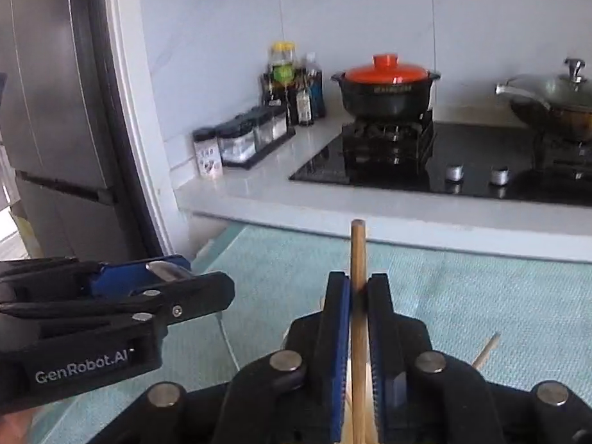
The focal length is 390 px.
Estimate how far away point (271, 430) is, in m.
0.059
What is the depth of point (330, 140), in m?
1.022
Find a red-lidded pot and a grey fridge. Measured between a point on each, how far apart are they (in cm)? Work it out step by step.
Red-lidded pot: at (381, 92), depth ≈ 82.1 cm
Grey fridge: at (39, 28), depth ≈ 72.9 cm
Gap across the image ≈ 91.1 cm
Depth gap = 82.1 − 72.9 = 9.2 cm
Straight-line distance = √(gap across the image² + depth gap²) = √(91.1² + 9.2²) = 91.6 cm
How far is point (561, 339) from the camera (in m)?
0.442
